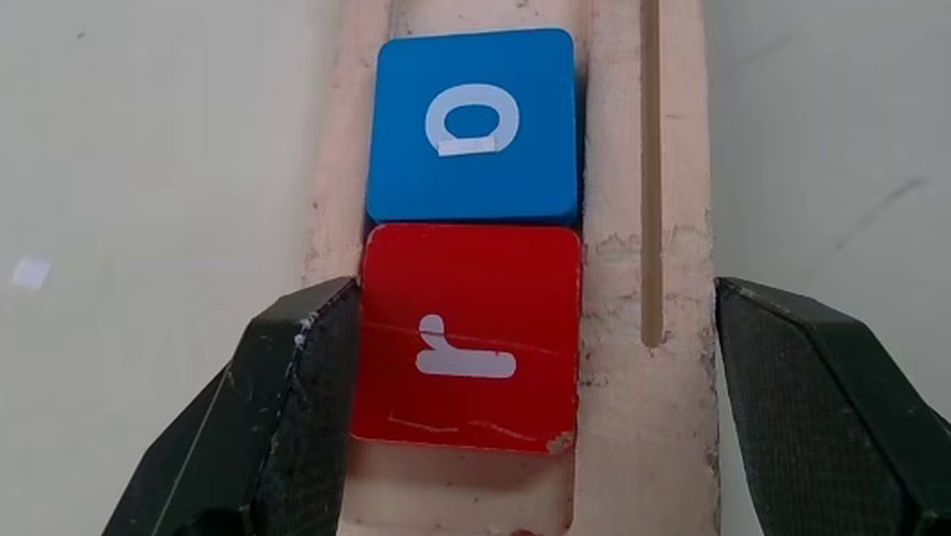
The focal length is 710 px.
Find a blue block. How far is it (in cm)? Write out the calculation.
Position in the image: (475, 110)
Endpoints: (373, 126), (576, 126)
Apparent span = 576 - 373 = 203 px
Physical span ≈ 3.3 cm
Depth = focal length * physical span / apparent span = 710 * 3.3 / 203 = 11.5 cm
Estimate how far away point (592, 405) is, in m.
0.105
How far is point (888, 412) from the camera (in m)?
0.066
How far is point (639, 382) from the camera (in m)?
0.100
